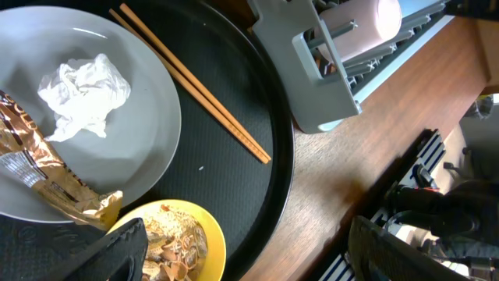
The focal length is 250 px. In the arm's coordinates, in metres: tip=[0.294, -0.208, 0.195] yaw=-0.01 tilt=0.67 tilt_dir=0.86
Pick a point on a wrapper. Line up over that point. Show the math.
Wrapper: pixel (30, 158)
Where the gripper would land: (163, 176)
Gap right in the image ≈ -0.110 m
Gap up in the image ≈ 0.022 m
Image right, in the arm's axes = (cos(yaw), sin(yaw)) = (cos(-0.01), sin(-0.01)) = (1.000, -0.010)
Image up, in the arm's axes = (-sin(yaw), cos(yaw)) = (0.010, 1.000)
Move = gap right × image right + gap up × image up = -0.110 × (1.000, -0.010) + 0.022 × (0.010, 1.000) = (-0.110, 0.023) m
Target = tip + move = (0.294, -0.208) + (-0.110, 0.023) = (0.184, -0.185) m
Length of the move = √((-0.110)² + 0.023²) = 0.112 m
Lined up to begin with (within 0.02 m)? 0.112 ≥ 0.02, so no
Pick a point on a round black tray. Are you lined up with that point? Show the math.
Round black tray: pixel (215, 176)
Where the gripper would land: (163, 176)
Gap right in the image ≈ 0.062 m
Gap up in the image ≈ -0.001 m
Image right, in the arm's axes = (cos(yaw), sin(yaw)) = (cos(-0.01), sin(-0.01)) = (1.000, -0.010)
Image up, in the arm's axes = (-sin(yaw), cos(yaw)) = (0.010, 1.000)
Move = gap right × image right + gap up × image up = 0.062 × (1.000, -0.010) + (-0.001) × (0.010, 1.000) = (0.062, -0.002) m
Target = tip + move = (0.294, -0.208) + (0.062, -0.002) = (0.356, -0.210) m
Length of the move = √(0.062² + (-0.002)²) = 0.062 m
Lined up (within 0.02 m)? 0.062 ≥ 0.02, so no
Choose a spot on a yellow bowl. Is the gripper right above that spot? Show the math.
Yellow bowl: pixel (215, 262)
Where the gripper would land: (163, 176)
Gap right in the image ≈ 0.050 m
Gap up in the image ≈ -0.089 m
Image right, in the arm's axes = (cos(yaw), sin(yaw)) = (cos(-0.01), sin(-0.01)) = (1.000, -0.010)
Image up, in the arm's axes = (-sin(yaw), cos(yaw)) = (0.010, 1.000)
Move = gap right × image right + gap up × image up = 0.050 × (1.000, -0.010) + (-0.089) × (0.010, 1.000) = (0.049, -0.089) m
Target = tip + move = (0.294, -0.208) + (0.049, -0.089) = (0.343, -0.297) m
Length of the move = √(0.049² + (-0.089)²) = 0.102 m
Lined up (within 0.02 m)? 0.102 ≥ 0.02, so no
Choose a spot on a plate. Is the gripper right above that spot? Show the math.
Plate: pixel (49, 34)
Where the gripper would land: (163, 176)
Gap right in the image ≈ -0.105 m
Gap up in the image ≈ 0.135 m
Image right, in the arm's axes = (cos(yaw), sin(yaw)) = (cos(-0.01), sin(-0.01)) = (1.000, -0.010)
Image up, in the arm's axes = (-sin(yaw), cos(yaw)) = (0.010, 1.000)
Move = gap right × image right + gap up × image up = -0.105 × (1.000, -0.010) + 0.135 × (0.010, 1.000) = (-0.104, 0.136) m
Target = tip + move = (0.294, -0.208) + (-0.104, 0.136) = (0.190, -0.072) m
Length of the move = √((-0.104)² + 0.136²) = 0.171 m
Lined up (within 0.02 m)? 0.171 ≥ 0.02, so no
